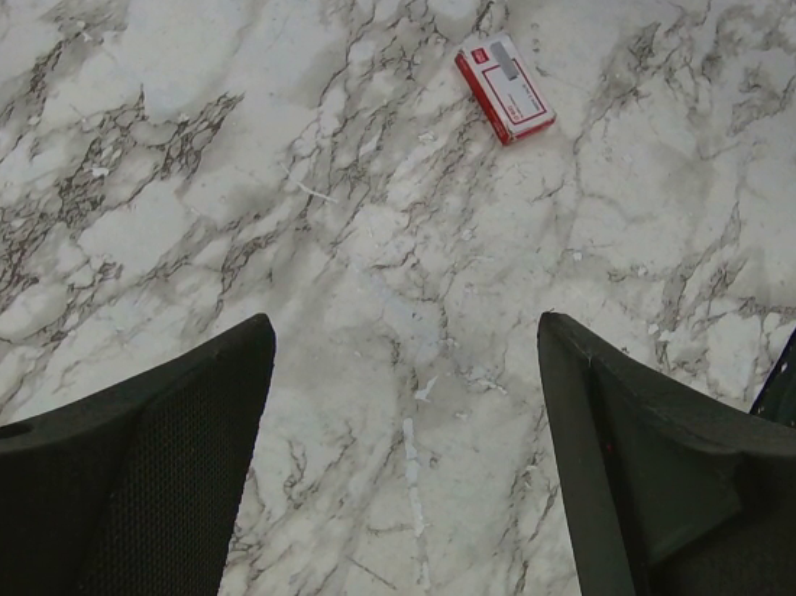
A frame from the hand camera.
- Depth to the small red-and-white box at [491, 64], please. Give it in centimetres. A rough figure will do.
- Around 37 centimetres.
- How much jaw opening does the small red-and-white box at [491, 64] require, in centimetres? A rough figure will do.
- 4 centimetres
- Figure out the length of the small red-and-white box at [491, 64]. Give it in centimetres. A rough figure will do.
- around 7 centimetres
